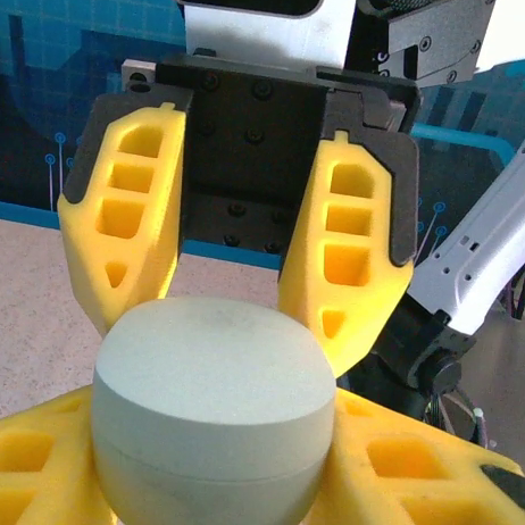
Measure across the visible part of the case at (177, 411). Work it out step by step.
Physical size ≈ 3.6 cm
Opposite edges: (91, 411), (334, 411)
Apparent size = 334 − 91 = 243 px
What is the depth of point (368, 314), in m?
0.095
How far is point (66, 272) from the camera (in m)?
0.623
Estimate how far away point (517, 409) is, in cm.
52.6
